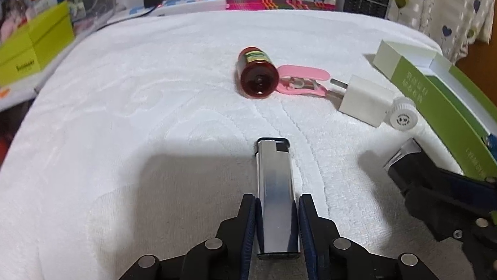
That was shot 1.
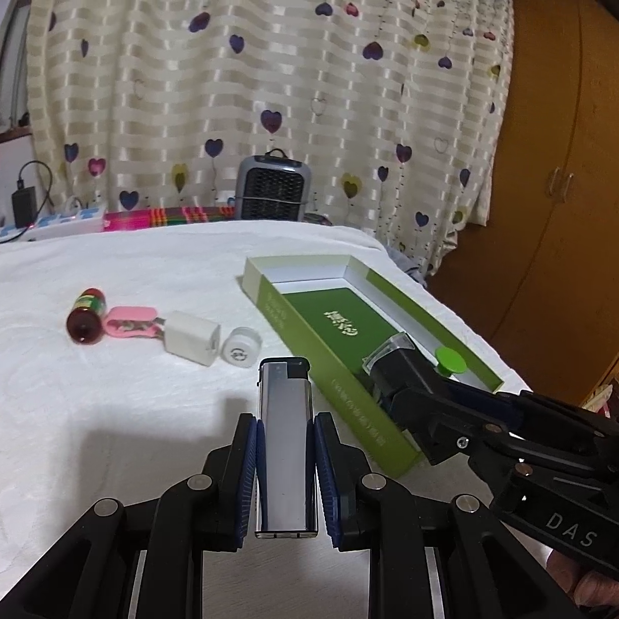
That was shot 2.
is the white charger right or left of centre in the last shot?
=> left
